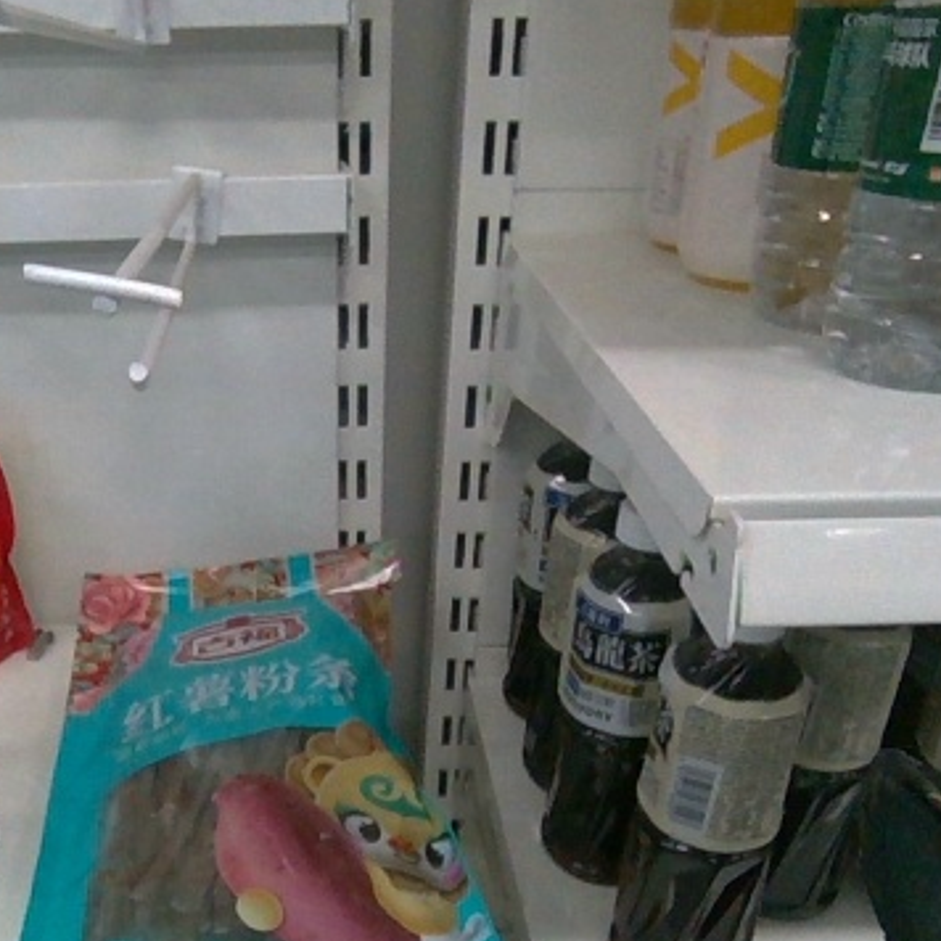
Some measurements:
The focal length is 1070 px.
the teal snack bag at (260, 900) horizontal side vs hand: left
forward reach from fingertips to the teal snack bag at (260, 900): 226mm
